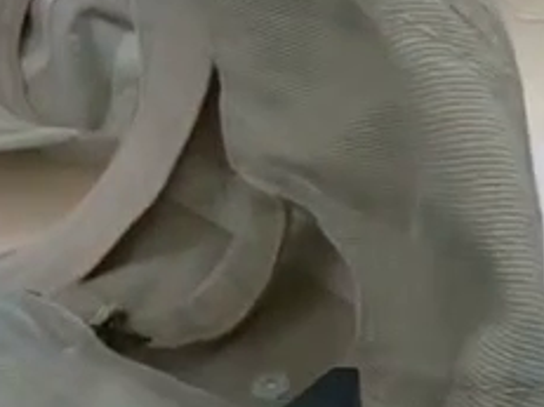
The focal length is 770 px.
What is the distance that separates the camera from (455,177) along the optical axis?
0.116 metres

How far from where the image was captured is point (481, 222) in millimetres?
113

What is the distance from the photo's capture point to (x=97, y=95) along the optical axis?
16.90 inches

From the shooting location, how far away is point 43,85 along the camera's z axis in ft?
1.485

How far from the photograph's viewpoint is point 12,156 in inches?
17.23

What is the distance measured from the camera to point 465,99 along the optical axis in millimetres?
117
